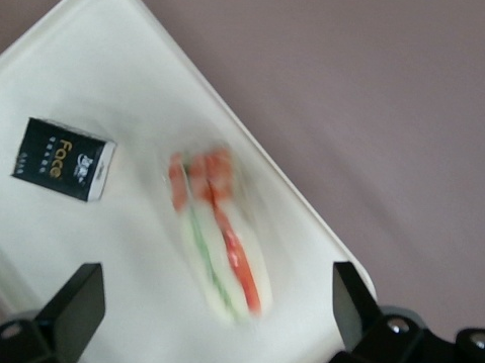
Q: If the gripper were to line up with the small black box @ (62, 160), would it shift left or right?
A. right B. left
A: B
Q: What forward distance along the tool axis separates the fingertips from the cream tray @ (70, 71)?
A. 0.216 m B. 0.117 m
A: A
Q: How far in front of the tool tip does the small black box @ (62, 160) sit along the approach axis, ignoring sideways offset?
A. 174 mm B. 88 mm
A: A
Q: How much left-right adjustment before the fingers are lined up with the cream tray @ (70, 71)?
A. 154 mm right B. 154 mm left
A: B
